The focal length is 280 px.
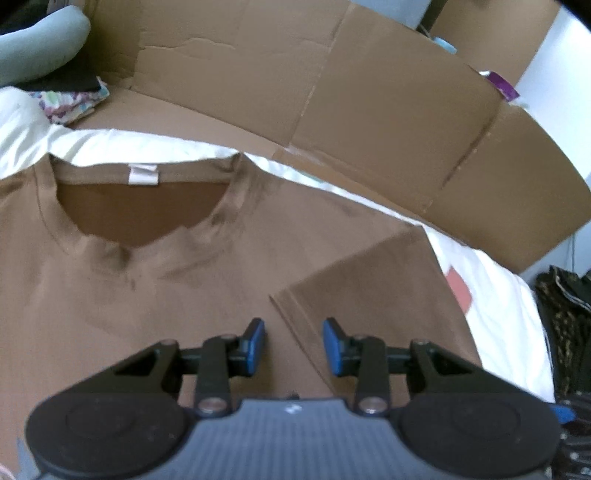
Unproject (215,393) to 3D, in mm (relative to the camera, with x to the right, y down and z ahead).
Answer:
(-20, 35, 62)

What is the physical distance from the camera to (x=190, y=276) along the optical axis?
14.5 centimetres

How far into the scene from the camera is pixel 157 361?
0.248ft

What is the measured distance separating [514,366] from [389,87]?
0.347 meters

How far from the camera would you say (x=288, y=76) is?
28.4 cm

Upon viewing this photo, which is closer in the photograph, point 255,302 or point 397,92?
point 255,302

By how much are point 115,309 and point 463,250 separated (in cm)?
34.2

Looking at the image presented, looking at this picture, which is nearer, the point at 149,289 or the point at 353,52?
the point at 149,289

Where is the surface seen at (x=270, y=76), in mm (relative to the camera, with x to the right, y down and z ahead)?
(-28, -227, 289)

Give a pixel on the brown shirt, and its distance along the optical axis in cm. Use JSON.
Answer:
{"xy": [122, 295], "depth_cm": 12.6}

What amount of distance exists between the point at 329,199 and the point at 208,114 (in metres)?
0.252

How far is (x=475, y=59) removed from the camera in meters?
0.227

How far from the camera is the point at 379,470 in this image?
0.119ft

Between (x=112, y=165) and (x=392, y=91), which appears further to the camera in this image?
(x=392, y=91)

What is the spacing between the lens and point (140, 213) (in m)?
0.165

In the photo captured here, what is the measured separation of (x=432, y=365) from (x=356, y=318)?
0.303 feet

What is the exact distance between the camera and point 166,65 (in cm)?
30.1

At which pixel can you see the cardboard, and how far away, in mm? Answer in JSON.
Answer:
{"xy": [369, 92], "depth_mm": 270}

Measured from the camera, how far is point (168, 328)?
0.125 metres
